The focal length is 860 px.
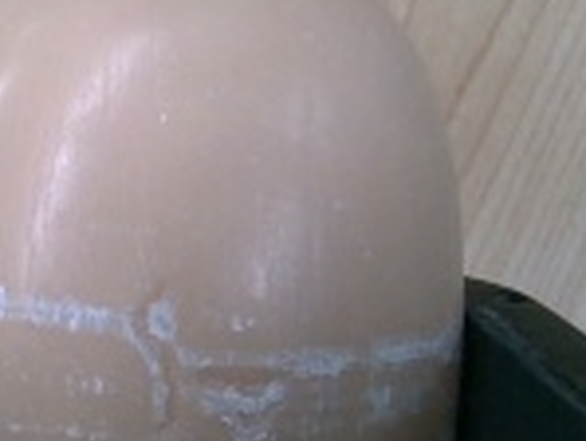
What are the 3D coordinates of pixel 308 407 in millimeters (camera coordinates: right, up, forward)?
(1, -15, 72)

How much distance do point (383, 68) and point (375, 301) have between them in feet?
0.070

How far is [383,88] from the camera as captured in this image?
8.2 cm

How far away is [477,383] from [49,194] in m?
0.046

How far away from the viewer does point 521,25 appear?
14.9 centimetres

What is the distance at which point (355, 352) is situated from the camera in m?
0.074

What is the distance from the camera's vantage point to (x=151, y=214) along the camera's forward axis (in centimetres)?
6.9

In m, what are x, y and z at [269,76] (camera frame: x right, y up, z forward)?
(-0.002, 0.012, 0.075)

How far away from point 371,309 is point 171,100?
0.024 m

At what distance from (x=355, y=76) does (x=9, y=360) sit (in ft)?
0.128

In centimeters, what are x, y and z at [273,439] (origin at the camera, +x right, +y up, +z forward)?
(-0.2, -1.8, 7.1)

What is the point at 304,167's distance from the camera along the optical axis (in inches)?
2.92

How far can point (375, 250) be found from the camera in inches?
3.04

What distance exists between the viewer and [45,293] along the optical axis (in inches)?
2.61

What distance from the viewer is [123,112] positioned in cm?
7.1

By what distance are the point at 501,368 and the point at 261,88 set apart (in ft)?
0.114

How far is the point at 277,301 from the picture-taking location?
0.071m
